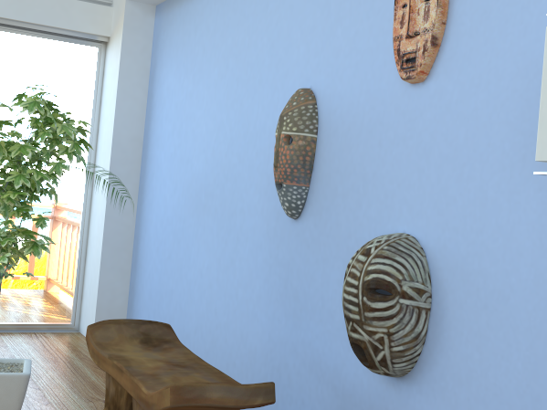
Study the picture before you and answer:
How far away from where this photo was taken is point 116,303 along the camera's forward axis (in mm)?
5326

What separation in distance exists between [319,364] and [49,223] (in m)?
3.03

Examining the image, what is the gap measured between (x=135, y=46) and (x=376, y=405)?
132 inches

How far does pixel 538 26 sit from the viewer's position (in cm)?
212

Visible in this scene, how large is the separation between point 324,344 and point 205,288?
126 cm

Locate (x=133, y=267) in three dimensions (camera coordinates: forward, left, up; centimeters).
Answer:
(531, 89, -40)

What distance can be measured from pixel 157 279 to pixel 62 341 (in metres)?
0.87

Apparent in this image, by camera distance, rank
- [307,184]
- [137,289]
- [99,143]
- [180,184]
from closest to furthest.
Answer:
[307,184] → [180,184] → [137,289] → [99,143]

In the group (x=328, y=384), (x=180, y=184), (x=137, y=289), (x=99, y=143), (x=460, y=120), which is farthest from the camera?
(x=99, y=143)

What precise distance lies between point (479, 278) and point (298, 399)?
1174 millimetres

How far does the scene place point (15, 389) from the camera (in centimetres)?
333

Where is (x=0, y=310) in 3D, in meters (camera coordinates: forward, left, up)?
(5.44, 1.76, -0.68)

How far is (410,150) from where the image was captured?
8.59ft

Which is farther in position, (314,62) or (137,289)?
(137,289)

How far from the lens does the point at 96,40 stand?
5.58 meters

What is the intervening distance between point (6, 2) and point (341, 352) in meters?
3.52

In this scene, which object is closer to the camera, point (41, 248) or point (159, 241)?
point (41, 248)

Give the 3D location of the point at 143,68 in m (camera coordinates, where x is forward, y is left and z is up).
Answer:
(5.33, 0.84, 0.89)

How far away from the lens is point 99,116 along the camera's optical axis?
18.4ft

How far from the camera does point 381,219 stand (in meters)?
2.75

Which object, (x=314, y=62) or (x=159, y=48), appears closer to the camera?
(x=314, y=62)

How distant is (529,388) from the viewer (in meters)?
2.06

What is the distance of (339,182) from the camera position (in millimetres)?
3020
